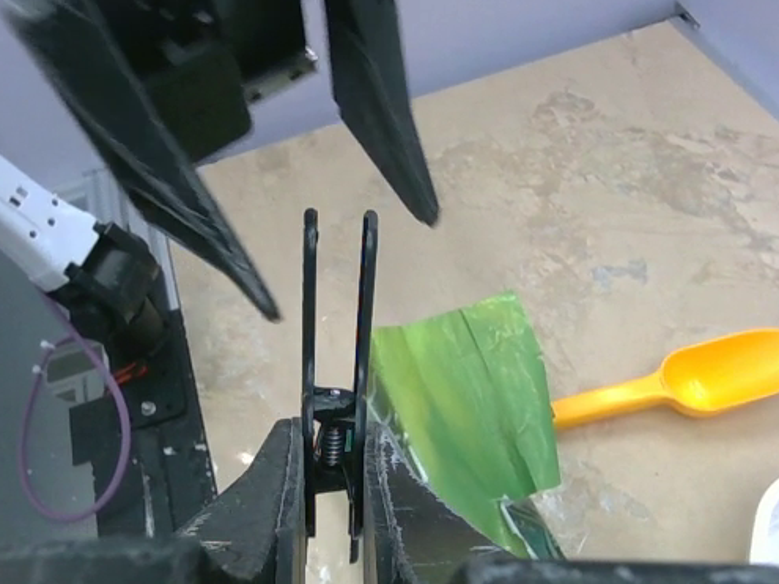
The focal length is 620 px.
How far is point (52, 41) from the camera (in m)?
0.169
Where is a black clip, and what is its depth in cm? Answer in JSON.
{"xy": [335, 449], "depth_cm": 13.8}
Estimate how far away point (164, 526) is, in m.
0.541
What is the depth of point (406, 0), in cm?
72.4
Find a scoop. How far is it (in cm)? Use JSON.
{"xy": [716, 375], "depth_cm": 50.4}
